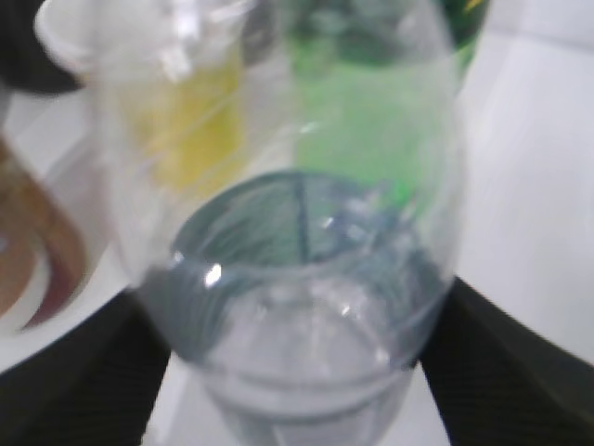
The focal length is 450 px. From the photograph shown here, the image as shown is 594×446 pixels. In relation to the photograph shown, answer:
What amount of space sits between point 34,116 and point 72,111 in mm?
22

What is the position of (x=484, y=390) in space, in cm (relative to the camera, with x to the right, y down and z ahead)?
(3.3, 3.3, 8.2)

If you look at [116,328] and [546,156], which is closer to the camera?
[116,328]

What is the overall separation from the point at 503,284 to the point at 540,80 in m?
0.122

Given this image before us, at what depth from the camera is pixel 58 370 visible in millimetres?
74

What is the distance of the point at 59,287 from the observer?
0.527ft

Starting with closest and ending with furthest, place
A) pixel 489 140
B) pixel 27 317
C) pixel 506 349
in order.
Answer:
pixel 506 349 < pixel 27 317 < pixel 489 140

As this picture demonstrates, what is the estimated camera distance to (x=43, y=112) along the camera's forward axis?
256 mm

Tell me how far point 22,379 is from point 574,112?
0.747 ft

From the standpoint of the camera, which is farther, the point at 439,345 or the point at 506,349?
the point at 439,345

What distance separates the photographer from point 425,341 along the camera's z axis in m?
0.113

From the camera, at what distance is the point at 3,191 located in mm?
133

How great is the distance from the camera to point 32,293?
14.9cm

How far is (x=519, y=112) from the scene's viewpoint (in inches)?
8.30

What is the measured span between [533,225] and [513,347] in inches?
4.08

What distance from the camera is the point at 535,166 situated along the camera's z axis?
0.620 feet

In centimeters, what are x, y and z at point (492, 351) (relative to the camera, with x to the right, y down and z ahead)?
(3.4, 2.5, 8.0)

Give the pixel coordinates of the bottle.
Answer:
(298, 233)
